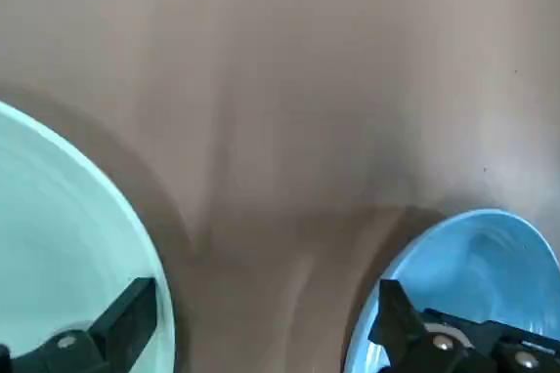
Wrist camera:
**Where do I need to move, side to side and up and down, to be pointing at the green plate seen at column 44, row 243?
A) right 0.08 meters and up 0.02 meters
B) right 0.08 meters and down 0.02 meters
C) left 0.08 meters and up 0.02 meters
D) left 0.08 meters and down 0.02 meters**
C

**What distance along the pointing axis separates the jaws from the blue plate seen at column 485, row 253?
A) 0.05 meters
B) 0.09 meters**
B

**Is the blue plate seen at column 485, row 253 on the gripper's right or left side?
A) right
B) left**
A

